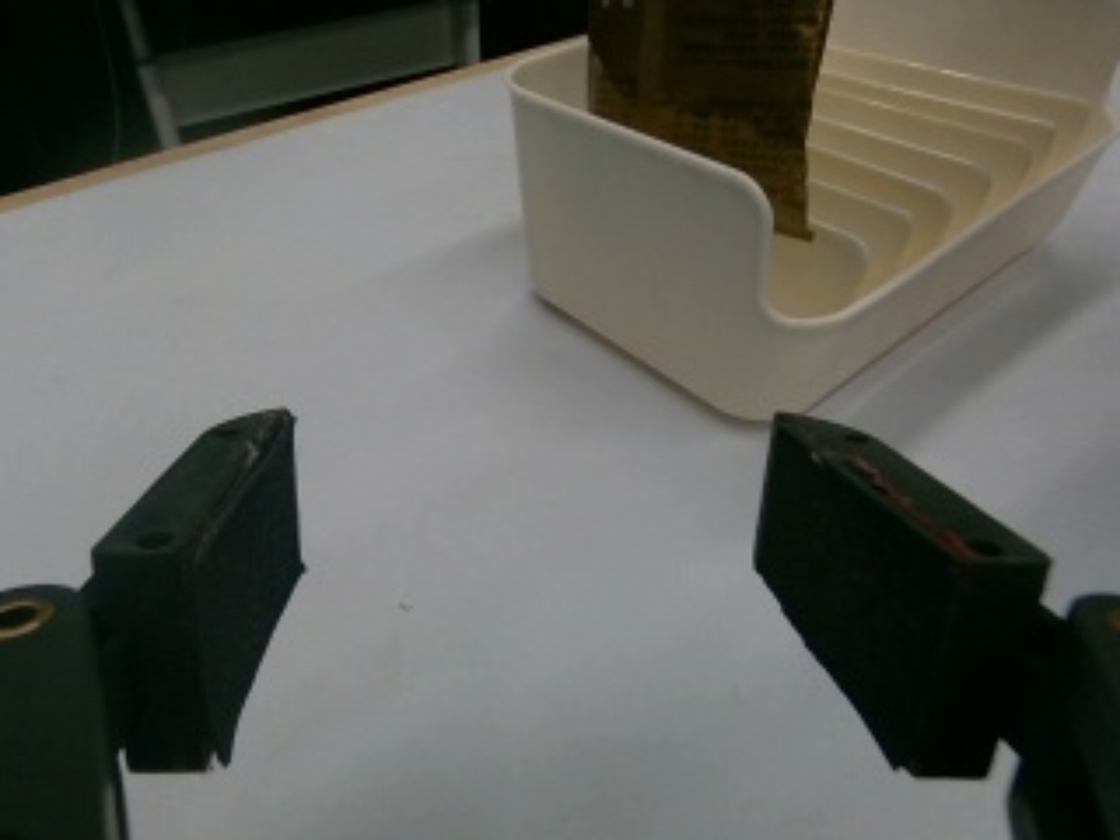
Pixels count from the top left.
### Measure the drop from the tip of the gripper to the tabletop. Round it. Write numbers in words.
ten centimetres

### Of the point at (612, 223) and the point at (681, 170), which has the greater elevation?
the point at (681, 170)

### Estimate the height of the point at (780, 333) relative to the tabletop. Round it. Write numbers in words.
four centimetres

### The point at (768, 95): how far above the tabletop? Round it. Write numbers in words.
ten centimetres

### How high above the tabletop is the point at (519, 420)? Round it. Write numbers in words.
zero centimetres

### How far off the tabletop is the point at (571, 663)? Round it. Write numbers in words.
zero centimetres

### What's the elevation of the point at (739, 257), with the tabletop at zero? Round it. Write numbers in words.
seven centimetres

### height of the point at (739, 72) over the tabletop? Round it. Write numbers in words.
ten centimetres

